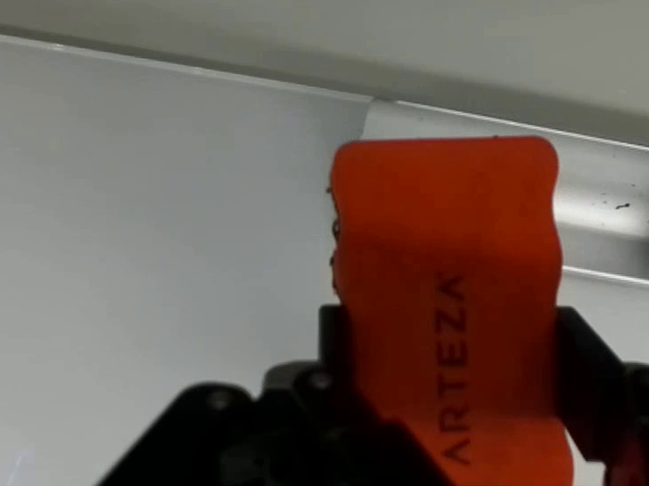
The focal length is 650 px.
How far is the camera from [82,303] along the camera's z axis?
0.330m

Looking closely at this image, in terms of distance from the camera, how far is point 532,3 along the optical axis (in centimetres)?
29.9

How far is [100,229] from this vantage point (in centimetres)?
32.4

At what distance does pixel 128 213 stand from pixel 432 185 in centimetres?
20.2

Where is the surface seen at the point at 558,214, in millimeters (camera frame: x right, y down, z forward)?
(112, -13, 313)

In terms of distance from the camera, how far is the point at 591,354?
137 mm

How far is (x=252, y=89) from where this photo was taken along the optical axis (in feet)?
1.097

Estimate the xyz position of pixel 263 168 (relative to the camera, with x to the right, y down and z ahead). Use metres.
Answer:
(-0.030, -0.036, 0.324)

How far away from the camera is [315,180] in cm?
32.5

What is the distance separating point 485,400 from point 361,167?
64mm

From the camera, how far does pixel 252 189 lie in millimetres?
322

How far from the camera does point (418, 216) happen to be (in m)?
0.161

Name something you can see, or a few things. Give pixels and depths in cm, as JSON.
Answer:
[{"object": "eraser", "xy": [449, 254], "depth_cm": 15.9}]

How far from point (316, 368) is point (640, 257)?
0.238 metres

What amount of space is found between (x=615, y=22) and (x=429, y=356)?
0.220 meters
